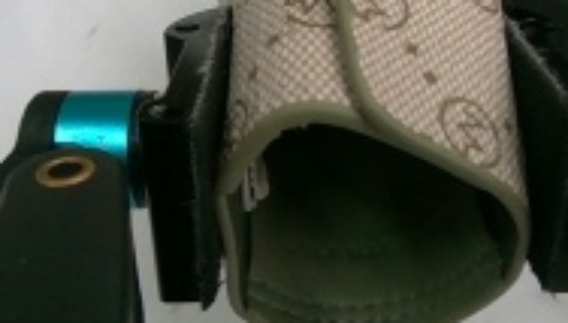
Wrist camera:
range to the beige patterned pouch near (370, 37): 82mm
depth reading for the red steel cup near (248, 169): red steel cup not found
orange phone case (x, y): orange phone case not found
